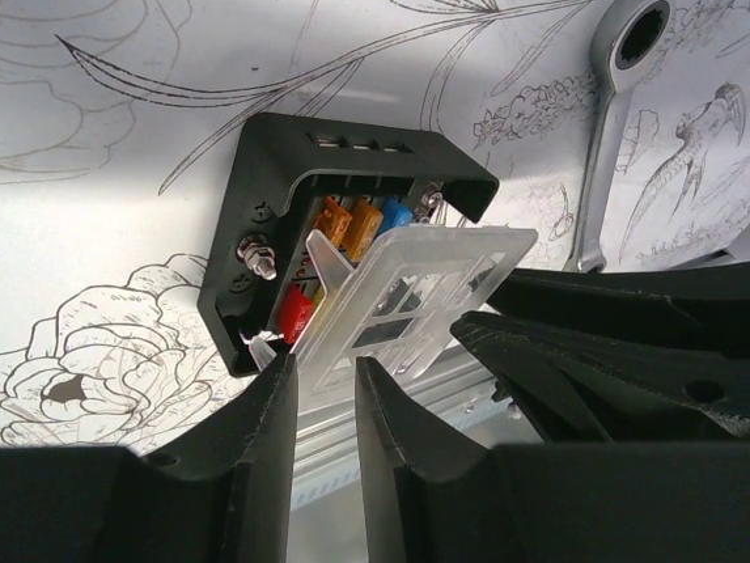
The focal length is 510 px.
the wrench left/right from fingers ... Right 12.4 centimeters.
camera range to the fuse box at (326,189) ... 15.3 centimeters.
TCP approach offset of the wrench ... 12.8 centimeters.
